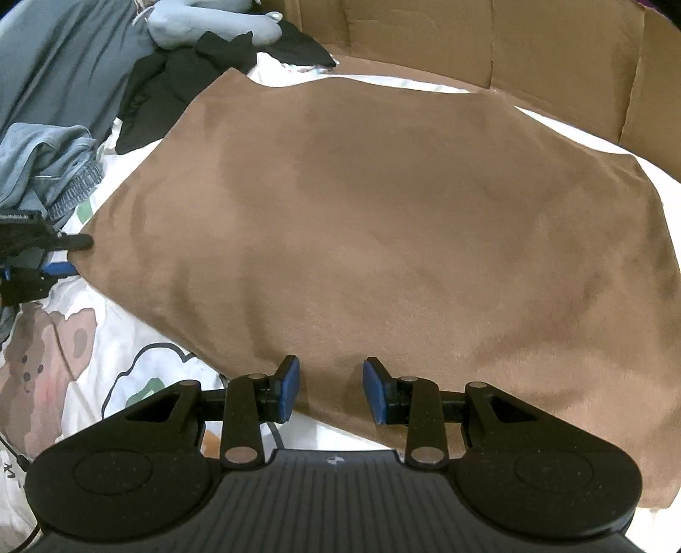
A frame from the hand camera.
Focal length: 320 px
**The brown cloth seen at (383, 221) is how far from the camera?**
8.9 inches

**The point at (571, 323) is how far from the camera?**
6.3 inches

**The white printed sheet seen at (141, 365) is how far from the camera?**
8.1 inches

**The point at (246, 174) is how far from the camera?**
11.0 inches

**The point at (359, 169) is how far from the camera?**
10.2 inches

